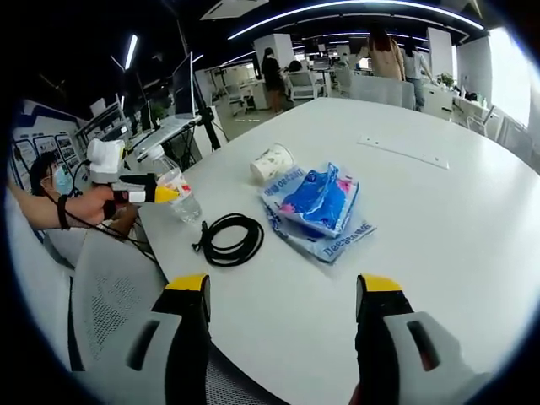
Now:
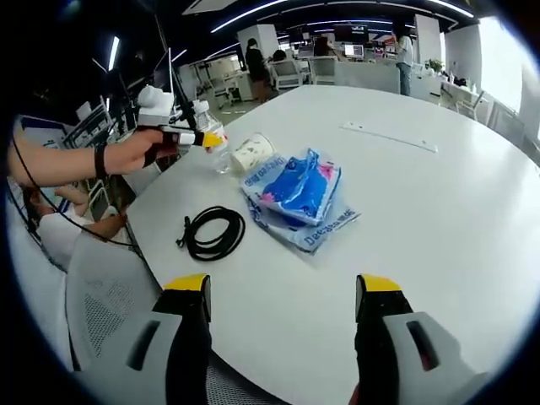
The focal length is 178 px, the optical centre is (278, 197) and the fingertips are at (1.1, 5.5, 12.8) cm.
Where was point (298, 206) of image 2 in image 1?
[318, 218]
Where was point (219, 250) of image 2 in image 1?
[237, 256]
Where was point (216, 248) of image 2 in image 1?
[234, 254]
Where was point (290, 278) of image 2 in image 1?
[308, 287]
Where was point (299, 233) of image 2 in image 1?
[318, 244]
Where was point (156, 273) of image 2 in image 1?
[168, 276]
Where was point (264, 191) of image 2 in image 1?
[284, 201]
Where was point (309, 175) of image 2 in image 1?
[329, 188]
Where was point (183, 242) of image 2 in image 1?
[199, 246]
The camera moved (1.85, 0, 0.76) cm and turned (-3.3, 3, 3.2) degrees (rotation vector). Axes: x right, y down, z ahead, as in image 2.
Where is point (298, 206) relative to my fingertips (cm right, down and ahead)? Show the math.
Match in image 1: (318, 218)
Lens distortion: too large to triangulate
Depth ≈ 25.4 cm
Right of the camera = (x − centre x) × depth ÷ focal length = (298 − 278) × 25.4 ÷ 178 = 2.9 cm
Down from the camera = (y − centre y) × depth ÷ focal length = (206 − 197) × 25.4 ÷ 178 = 1.3 cm
Offset = (right, down, depth) − fingertips = (2.9, 1.3, 25.4) − (1.1, 5.5, 12.8) = (1.8, -4.2, 12.6) cm
Between the fingers? no
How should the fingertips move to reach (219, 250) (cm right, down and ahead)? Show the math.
Match in image 1: (237, 256)
Lens distortion: too large to triangulate
Depth ≈ 25.2 cm
Right of the camera ≈ -8.9 cm
Down from the camera ≈ 8.0 cm
Offset = (right, down, depth) − fingertips = (-8.9, 8.0, 25.2) − (1.1, 5.5, 12.8) = (-10.0, 2.5, 12.4) cm
Between the fingers? no
